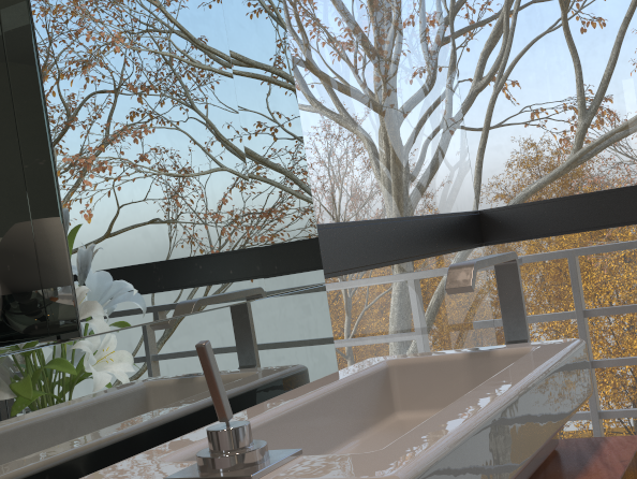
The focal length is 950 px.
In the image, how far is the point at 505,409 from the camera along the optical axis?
973mm

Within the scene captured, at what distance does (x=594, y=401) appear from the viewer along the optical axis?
6.31m

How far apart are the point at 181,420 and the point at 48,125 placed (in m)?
0.39

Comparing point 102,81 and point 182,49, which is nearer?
point 102,81

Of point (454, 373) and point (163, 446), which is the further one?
point (454, 373)

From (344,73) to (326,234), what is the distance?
7.63 feet

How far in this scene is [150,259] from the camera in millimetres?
1117

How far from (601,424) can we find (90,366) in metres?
6.07

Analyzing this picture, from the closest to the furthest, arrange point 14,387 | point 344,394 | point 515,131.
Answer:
1. point 14,387
2. point 344,394
3. point 515,131

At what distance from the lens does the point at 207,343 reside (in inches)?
31.9

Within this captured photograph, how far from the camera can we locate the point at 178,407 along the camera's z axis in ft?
3.78

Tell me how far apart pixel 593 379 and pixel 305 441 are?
5.81m

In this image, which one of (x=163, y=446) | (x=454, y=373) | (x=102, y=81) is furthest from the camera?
(x=454, y=373)

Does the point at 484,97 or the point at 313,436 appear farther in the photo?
the point at 484,97

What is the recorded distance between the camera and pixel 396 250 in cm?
191

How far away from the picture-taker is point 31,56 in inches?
39.4

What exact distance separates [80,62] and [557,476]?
0.77 meters

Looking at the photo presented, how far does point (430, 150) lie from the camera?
4.29 metres

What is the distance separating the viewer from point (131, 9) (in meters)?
1.16

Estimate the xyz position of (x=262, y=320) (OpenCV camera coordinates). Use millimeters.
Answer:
(-81, 116, 1359)

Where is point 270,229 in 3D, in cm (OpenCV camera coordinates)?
(-7, -1, 142)

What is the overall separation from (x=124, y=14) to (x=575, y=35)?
12.4 ft

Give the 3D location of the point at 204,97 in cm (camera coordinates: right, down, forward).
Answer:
(-15, -19, 127)
